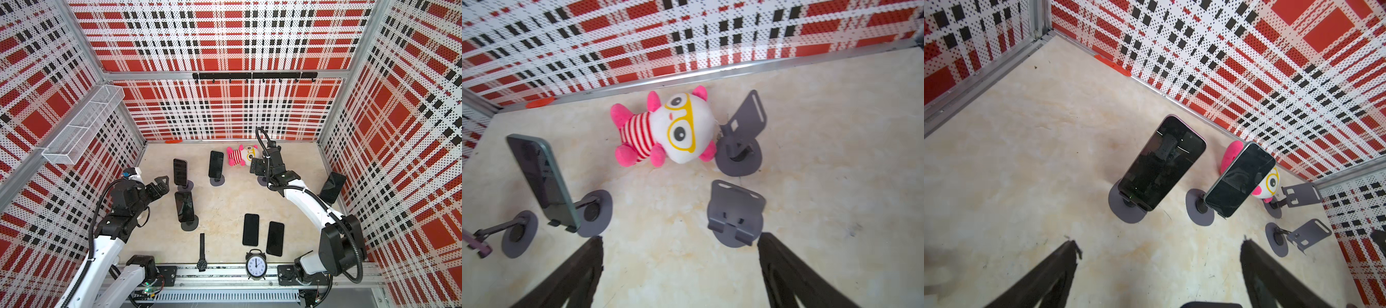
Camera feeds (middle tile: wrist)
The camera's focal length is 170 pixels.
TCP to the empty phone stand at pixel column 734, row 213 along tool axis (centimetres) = 9.4
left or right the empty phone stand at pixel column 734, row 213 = right
